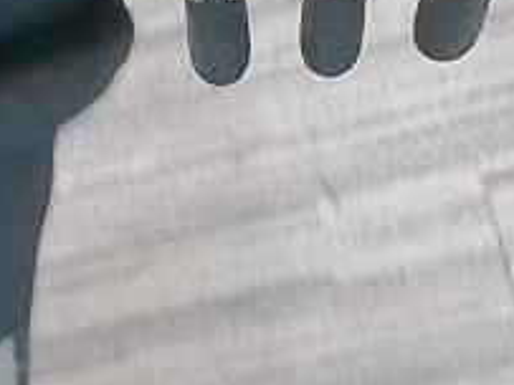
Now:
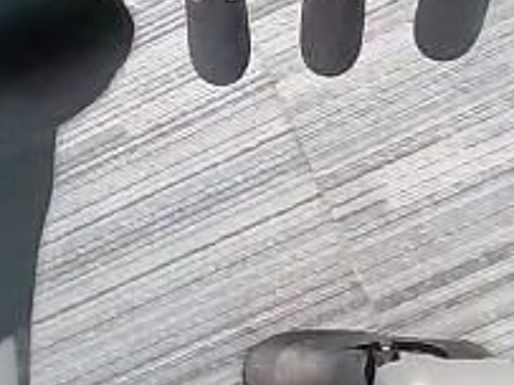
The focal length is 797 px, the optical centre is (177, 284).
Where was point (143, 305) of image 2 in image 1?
out of view
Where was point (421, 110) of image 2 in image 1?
out of view
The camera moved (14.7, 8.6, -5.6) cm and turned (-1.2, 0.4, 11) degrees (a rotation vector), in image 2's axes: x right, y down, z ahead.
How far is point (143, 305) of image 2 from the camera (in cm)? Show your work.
In image 1: out of view, so can't triangulate
Estimated depth ≈ 60.6 cm
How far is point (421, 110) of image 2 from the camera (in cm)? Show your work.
In image 1: out of view, so can't triangulate
Estimated depth ≈ 59.0 cm
